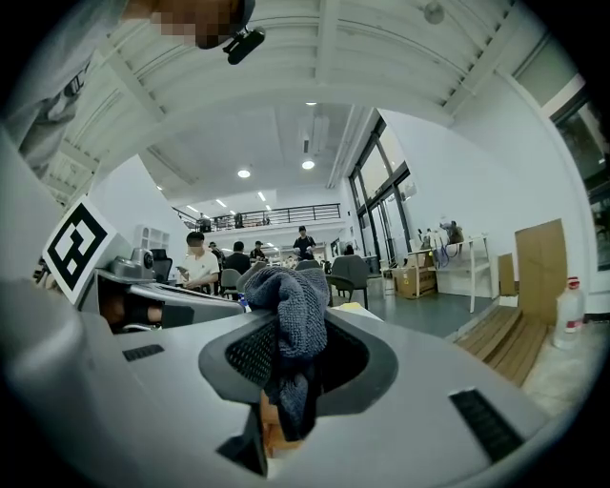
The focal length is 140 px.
[request] Given the surface at <221, 151> and the surface at <183, 177>, return the one farther from the camera.
[reply] The surface at <183, 177>
[request] In this image, which is closer: the surface at <336, 208> or the surface at <368, 113>?
[reply] The surface at <368, 113>
[request] How much distance separates the camera from the surface at <397, 216>?
[reply] 3.35 m
[request] What's the depth to the surface at <393, 161>?
[reply] 3.12 m
[request] Judge whether the surface at <219, 194> lies more than 20 m away from the camera. True or false?
[reply] False
